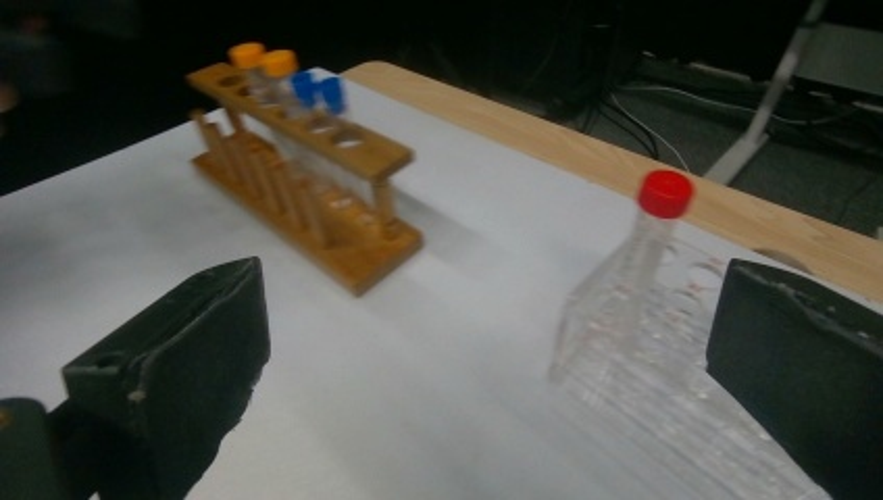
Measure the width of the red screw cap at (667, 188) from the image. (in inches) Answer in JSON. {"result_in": 0.7}
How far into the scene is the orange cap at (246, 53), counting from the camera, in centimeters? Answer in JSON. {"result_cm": 31.2}
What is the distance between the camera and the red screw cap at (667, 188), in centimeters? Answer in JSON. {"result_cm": 18.2}
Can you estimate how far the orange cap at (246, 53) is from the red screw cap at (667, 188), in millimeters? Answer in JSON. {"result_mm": 283}
